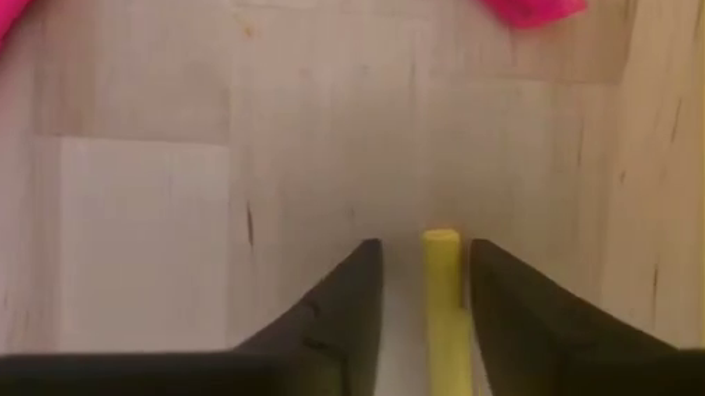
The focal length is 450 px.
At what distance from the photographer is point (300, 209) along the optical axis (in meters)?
0.111

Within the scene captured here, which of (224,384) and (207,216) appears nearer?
(224,384)

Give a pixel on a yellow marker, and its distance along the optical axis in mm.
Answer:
(441, 313), 110 mm

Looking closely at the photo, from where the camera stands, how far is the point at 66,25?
0.354ft

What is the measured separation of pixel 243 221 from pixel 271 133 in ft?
0.073

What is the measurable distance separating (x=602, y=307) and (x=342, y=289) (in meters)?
0.073

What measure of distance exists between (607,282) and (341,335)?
0.262ft

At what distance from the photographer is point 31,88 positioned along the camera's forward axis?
0.110 m

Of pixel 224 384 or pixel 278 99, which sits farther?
pixel 278 99

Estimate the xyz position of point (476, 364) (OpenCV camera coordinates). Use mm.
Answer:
(31, 41, 110)

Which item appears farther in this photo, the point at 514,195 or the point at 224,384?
the point at 514,195

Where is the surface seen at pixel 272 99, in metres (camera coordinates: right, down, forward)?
(-0.019, -0.023, 0.107)

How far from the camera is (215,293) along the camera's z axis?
0.115 m

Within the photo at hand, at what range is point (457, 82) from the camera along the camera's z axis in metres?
0.104

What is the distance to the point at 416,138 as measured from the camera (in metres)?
0.107

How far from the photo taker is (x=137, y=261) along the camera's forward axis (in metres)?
0.115

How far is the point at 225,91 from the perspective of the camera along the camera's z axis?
0.108 m

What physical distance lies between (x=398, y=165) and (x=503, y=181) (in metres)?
0.026
